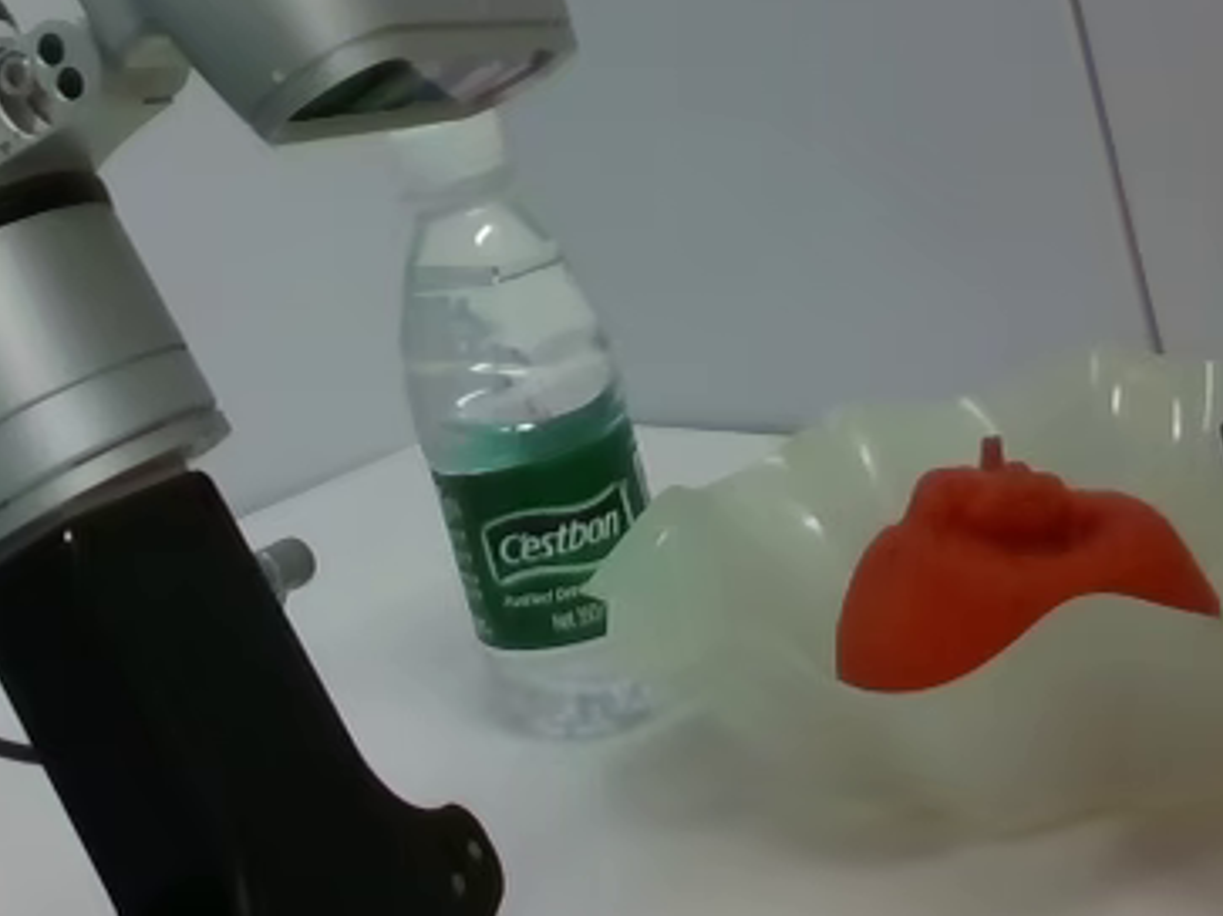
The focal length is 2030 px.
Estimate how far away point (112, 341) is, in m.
0.33
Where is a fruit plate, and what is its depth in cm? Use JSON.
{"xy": [1126, 705], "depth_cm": 41.6}
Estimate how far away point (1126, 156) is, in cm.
65.0
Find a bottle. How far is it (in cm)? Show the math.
Pixel: (527, 442)
Edges: (426, 455), (620, 399)
Apparent size = √((620 - 426)² + (455 - 399)²) = 202 px
Real size ≈ 5.7 cm
Distance = focal length × real size / apparent size = 2030 × 5.7 / 202 = 57.3 cm
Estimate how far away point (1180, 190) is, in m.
0.64
